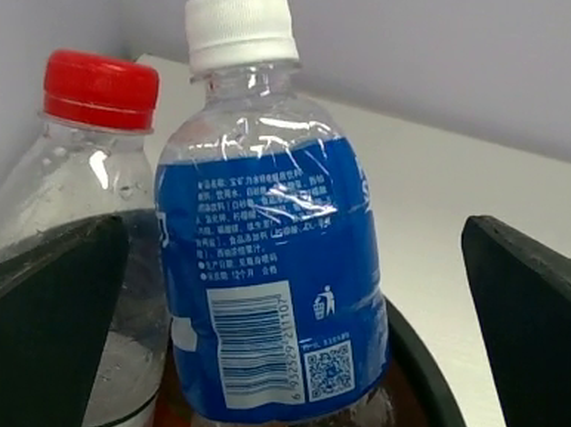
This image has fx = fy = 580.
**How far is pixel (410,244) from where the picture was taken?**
0.522 m.

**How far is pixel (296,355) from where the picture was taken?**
0.135 m.

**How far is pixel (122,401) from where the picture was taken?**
0.168 m.

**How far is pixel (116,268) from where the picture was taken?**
0.147 m.

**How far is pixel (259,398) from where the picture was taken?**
0.138 m.

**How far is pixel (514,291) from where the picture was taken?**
0.111 m.

